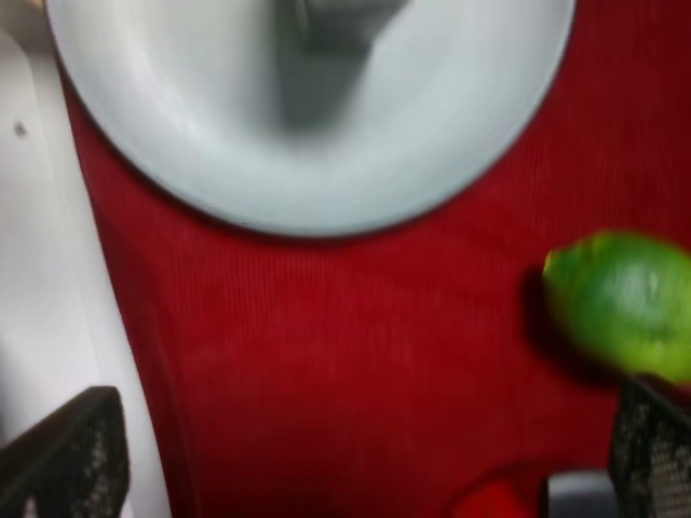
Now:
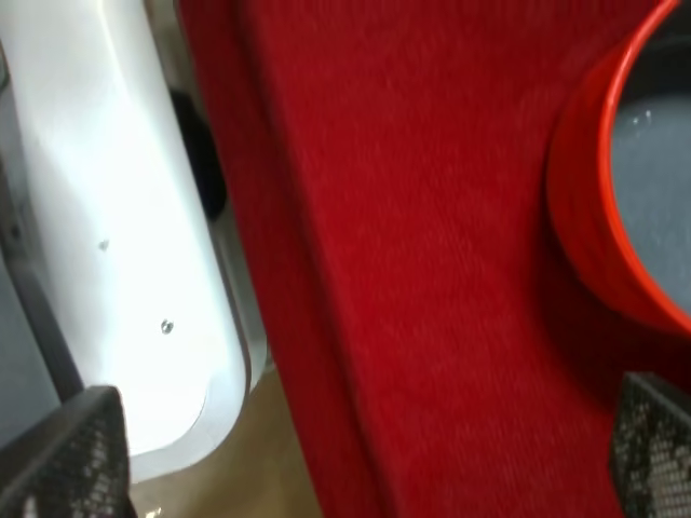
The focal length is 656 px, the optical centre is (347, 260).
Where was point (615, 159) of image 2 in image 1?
out of view
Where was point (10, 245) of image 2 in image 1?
out of view
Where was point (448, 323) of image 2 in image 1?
out of view
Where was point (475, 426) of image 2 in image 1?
out of view
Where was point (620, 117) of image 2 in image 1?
out of view
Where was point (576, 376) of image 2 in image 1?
out of view
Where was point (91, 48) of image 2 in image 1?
[55, 261]
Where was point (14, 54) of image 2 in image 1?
out of view
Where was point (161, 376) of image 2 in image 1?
out of view
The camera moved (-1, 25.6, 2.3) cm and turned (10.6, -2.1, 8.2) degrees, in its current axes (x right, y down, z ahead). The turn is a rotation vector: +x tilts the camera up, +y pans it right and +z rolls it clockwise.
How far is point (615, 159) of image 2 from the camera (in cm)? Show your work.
In image 1: out of view, so can't triangulate
Depth by eye ≈ 28.6 cm
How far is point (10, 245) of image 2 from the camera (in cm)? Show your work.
In image 1: out of view, so can't triangulate
Depth by eye ≈ 27.6 cm
